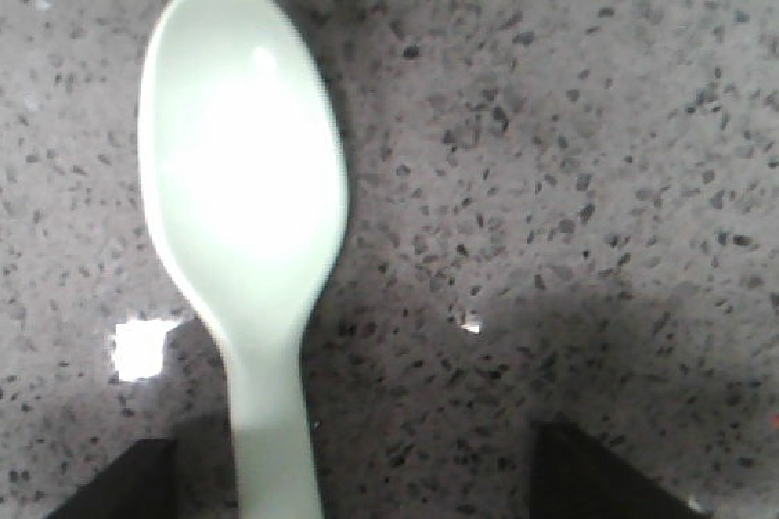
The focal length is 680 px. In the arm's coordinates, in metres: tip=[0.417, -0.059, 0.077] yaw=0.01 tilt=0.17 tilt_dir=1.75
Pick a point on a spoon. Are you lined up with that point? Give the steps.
Spoon: at (242, 162)
Spot straight below the gripper: (354, 459)
Error right in the image ~ -0.018 m
Error up in the image ~ 0.053 m
Image right, in the arm's axes = (cos(yaw), sin(yaw)) = (cos(0.01), sin(0.01)) = (1.000, 0.010)
Image up, in the arm's axes = (-sin(yaw), cos(yaw)) = (-0.010, 1.000)
Move = error right * image right + error up * image up = -0.018 * (1.000, 0.010) + 0.053 * (-0.010, 1.000) = (-0.019, 0.053) m
New position = tip + move = (0.417, -0.059) + (-0.019, 0.053) = (0.398, -0.006) m
Length of the move = sqrt((-0.019)**2 + 0.053**2) = 0.056 m
Lined up (within 0.02 m)? 0.056 >= 0.02, so no
